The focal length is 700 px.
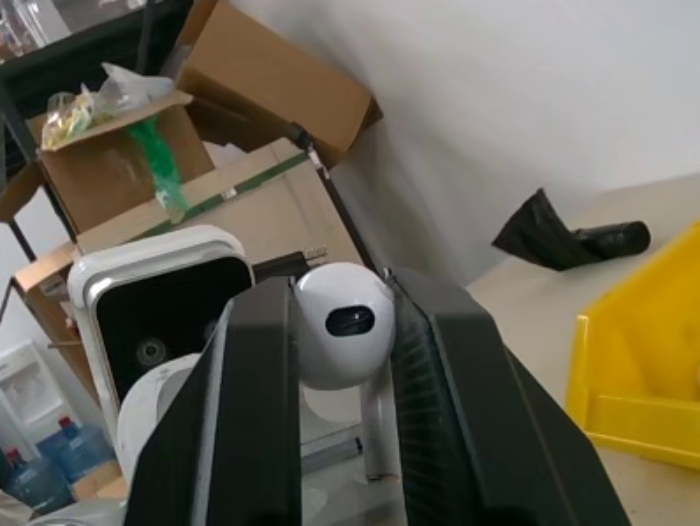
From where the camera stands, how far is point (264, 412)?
0.212ft

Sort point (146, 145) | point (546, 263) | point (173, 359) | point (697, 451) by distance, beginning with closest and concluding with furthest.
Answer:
point (173, 359) < point (697, 451) < point (546, 263) < point (146, 145)

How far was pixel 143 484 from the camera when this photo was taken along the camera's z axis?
62mm

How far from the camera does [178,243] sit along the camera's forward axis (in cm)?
18.7

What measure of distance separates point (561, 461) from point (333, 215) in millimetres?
1099

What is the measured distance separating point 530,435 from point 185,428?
3.3 centimetres

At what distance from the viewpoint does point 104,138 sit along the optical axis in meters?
1.054

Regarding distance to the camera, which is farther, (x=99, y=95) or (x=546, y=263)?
(x=99, y=95)

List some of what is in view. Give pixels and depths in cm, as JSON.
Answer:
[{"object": "earbud", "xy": [343, 321], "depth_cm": 9.6}]

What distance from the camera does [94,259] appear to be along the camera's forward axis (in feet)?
0.600

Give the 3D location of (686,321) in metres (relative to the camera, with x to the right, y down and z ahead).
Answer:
(0.200, 0.035, 0.426)

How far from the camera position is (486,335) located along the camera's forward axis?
0.076m

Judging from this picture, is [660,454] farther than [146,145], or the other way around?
[146,145]

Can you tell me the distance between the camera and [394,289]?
3.82 inches

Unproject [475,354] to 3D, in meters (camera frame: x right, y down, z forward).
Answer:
(0.013, 0.009, 0.073)

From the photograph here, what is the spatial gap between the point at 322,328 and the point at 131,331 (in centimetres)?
10.1

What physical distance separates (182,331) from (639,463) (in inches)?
11.54

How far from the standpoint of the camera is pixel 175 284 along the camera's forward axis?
180mm
